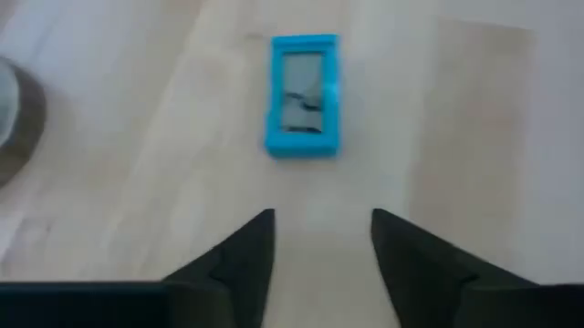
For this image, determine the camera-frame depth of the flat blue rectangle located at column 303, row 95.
approx. 13.6 centimeters
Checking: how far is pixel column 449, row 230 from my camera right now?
approx. 12.7 centimeters
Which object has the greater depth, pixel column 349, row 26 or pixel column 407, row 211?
pixel column 349, row 26
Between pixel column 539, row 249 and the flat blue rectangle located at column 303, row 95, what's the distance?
approx. 11.9 centimeters
